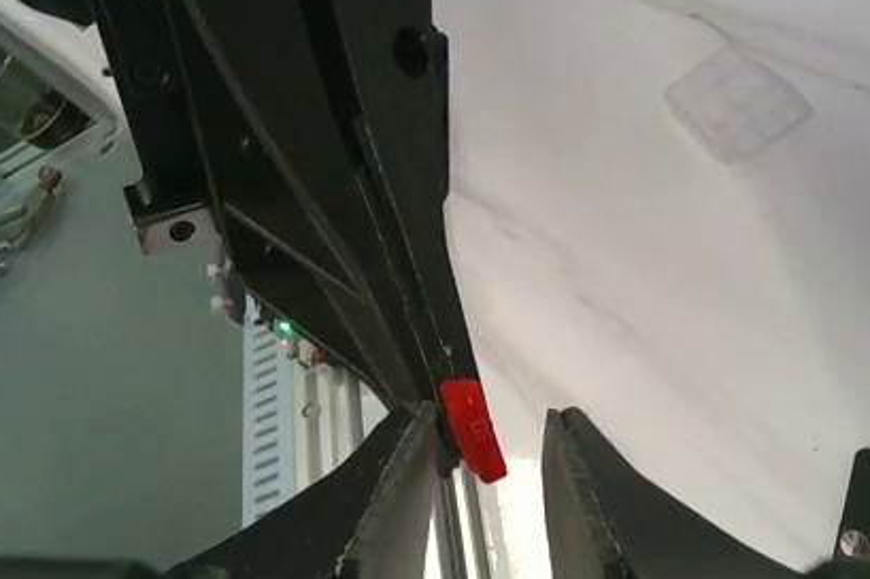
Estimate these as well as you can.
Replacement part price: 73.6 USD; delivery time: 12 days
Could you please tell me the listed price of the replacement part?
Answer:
The replacement part is listed at 73.6 USD.
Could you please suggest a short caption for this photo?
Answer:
Robot gripper over a white surface
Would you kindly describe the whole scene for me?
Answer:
Two dark gripper fingers reach in from the bottom of the view, with a small red piece near their tips and a large black mechanical part behind it. A pale, marked white surface fills the right side, with a clear, squarish object lying on it. On the left are a grey-green surface, metal rails and a small glowing light.
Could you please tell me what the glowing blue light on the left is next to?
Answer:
The glowing light is green, not blue; it's beside the black part.
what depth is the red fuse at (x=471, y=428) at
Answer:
0.152 m
